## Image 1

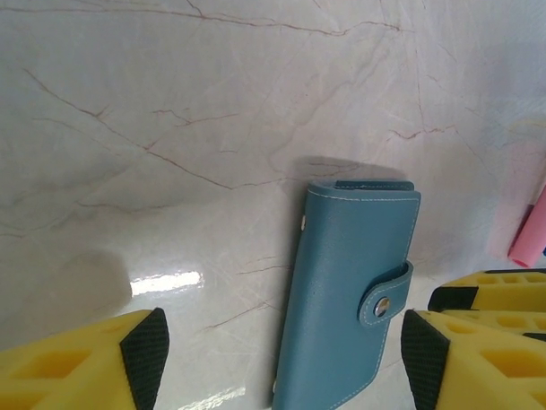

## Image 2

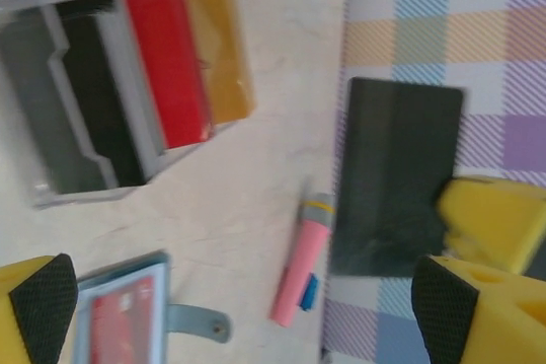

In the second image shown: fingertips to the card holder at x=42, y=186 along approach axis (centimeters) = 11
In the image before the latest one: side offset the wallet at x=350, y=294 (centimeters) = 3 to the right
